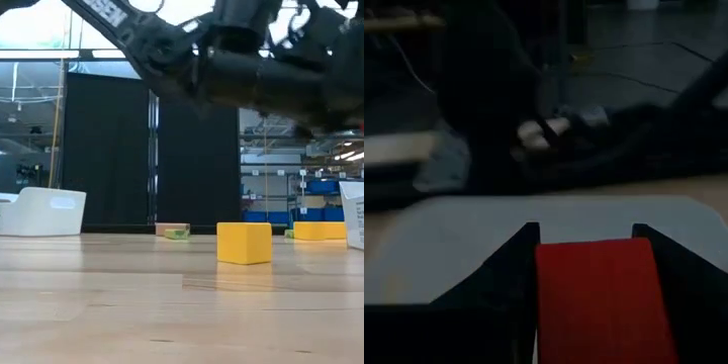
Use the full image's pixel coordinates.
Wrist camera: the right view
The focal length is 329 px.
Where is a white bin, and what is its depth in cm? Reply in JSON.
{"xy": [446, 252], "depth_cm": 21.4}
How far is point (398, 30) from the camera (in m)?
2.009
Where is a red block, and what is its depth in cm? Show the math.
Position in the image: (604, 297)
Opposite edges: (538, 303), (663, 300)
Size in pixels = √((663 - 538)² + (303 - 300)²) = 125 px
Physical size ≈ 2.8 cm
Depth = focal length × physical size / size in pixels = 329 × 2.8 / 125 = 7.4 cm
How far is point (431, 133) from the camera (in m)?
0.488
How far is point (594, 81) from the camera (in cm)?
307.7
